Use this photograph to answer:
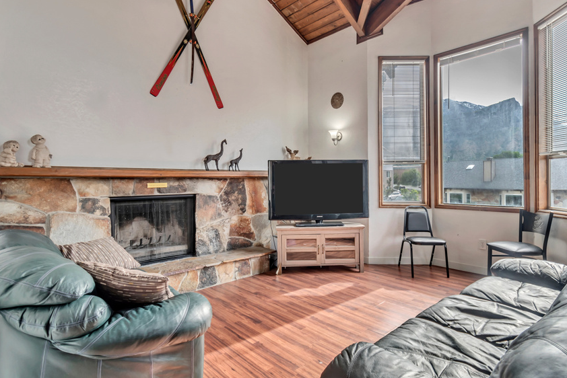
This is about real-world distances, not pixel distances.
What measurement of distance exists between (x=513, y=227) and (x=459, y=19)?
98.4 inches

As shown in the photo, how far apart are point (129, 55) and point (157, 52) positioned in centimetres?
29

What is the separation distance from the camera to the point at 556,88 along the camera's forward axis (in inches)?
110

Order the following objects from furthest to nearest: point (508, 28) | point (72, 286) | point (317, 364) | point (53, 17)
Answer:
point (508, 28) → point (53, 17) → point (317, 364) → point (72, 286)

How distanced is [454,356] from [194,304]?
46.6 inches

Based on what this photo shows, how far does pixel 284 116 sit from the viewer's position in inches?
173

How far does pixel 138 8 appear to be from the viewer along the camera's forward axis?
308 cm

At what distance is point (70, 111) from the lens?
8.84 ft

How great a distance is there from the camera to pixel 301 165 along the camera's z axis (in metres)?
3.75

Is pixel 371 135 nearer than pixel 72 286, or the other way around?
pixel 72 286

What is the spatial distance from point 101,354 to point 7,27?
8.49ft

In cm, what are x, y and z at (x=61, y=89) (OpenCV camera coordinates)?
(-185, -84, 265)

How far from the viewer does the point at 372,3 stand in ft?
12.5

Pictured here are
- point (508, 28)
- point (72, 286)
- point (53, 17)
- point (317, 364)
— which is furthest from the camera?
point (508, 28)

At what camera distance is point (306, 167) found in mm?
3756

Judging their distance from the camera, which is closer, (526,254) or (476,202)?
(526,254)

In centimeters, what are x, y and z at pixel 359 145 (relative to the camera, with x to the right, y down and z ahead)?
(104, -59, 404)

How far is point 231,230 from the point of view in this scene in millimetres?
3799

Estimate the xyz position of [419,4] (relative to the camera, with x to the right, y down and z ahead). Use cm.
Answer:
(176, -238, 379)

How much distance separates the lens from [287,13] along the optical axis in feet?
14.4

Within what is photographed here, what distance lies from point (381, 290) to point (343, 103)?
252 centimetres

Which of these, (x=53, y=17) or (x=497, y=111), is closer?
(x=53, y=17)

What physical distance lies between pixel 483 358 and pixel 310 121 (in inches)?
154
